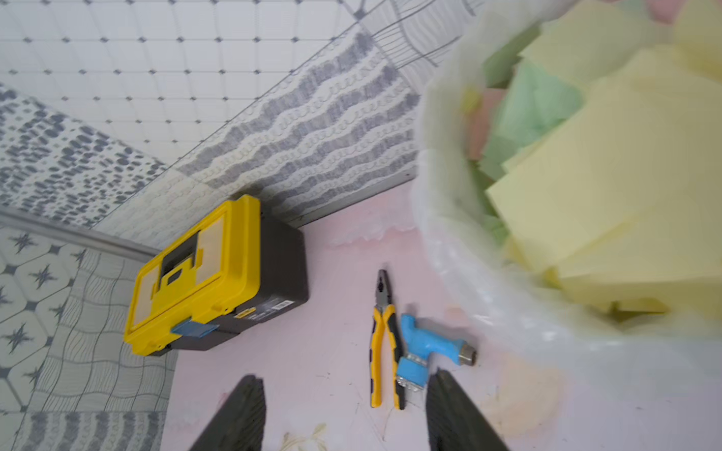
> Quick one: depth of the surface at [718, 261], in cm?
Approximately 13.2 cm
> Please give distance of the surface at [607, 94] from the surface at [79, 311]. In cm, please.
Approximately 98.7 cm
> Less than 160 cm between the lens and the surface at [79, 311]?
Yep
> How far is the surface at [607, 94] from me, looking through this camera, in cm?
Approximately 16.0 cm
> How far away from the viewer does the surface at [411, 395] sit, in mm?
Approximately 476 mm
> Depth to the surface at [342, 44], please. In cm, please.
Approximately 38.6 cm
